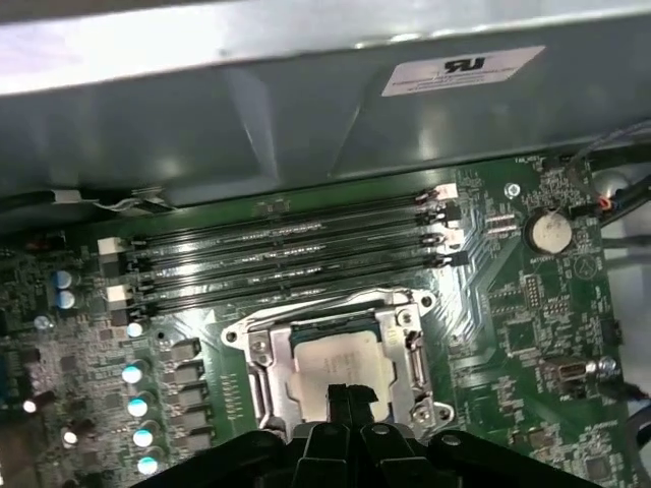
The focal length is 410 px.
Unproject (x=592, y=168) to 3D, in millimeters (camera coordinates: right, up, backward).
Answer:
(147, 44, -218)

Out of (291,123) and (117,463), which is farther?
(117,463)

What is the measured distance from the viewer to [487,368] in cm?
19.8

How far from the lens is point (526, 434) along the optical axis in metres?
0.199

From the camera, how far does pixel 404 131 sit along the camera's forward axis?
12.6cm

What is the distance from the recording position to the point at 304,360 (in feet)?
0.602

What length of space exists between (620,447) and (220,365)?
206mm

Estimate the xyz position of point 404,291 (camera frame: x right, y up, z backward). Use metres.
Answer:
(0.039, -0.020, -0.192)

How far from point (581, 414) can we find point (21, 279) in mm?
278

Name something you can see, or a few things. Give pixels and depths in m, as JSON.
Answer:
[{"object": "closed cpu cover", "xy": [267, 378], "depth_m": 0.185}]

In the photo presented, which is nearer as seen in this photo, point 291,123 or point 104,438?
point 291,123

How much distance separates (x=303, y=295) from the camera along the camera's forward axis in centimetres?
19.1

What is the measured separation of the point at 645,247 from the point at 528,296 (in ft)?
0.271

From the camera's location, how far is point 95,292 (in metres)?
0.184

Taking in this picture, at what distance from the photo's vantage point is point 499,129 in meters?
0.144

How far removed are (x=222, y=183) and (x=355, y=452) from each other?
11.5cm

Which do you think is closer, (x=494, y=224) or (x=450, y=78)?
(x=450, y=78)

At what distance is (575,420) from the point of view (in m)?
0.202
